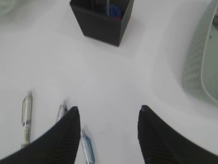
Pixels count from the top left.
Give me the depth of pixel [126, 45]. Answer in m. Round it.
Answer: 0.31 metres
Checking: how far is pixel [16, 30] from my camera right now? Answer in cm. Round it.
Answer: 32 centimetres
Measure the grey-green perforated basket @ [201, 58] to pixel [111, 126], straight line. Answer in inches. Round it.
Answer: 7 inches
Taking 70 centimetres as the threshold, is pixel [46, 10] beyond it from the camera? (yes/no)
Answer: no
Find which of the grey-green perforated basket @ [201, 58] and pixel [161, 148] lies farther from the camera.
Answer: the grey-green perforated basket @ [201, 58]
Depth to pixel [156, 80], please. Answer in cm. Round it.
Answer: 30 centimetres
